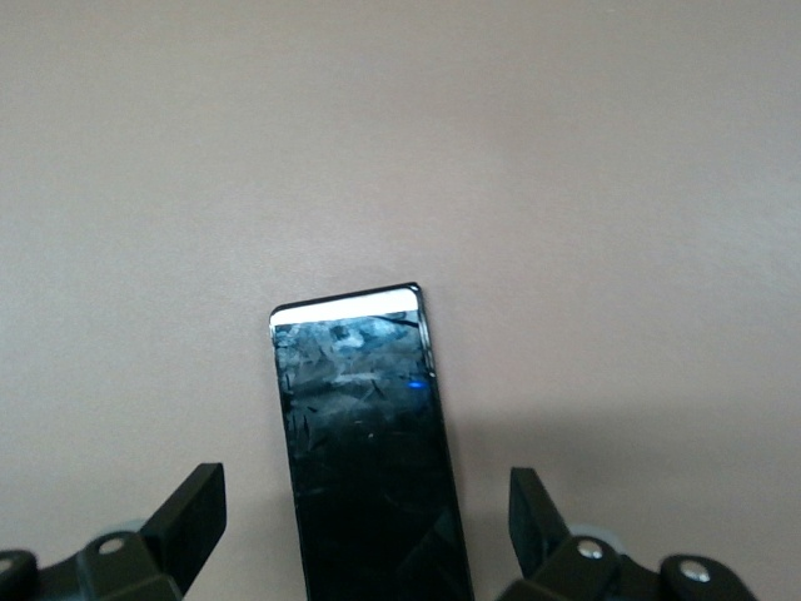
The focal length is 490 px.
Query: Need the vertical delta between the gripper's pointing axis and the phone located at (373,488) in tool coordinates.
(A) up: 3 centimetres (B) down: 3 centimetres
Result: B
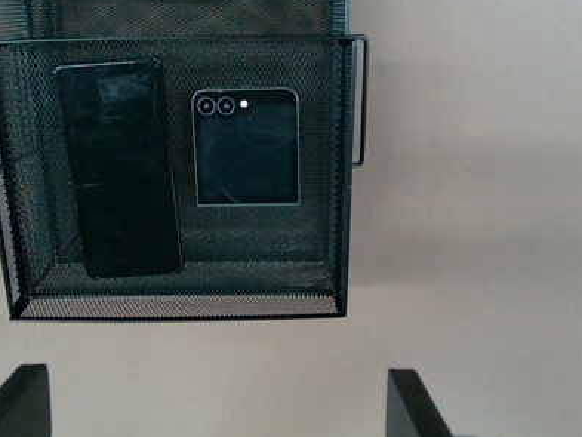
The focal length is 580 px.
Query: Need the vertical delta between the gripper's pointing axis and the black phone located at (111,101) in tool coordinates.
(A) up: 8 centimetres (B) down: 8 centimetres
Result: A
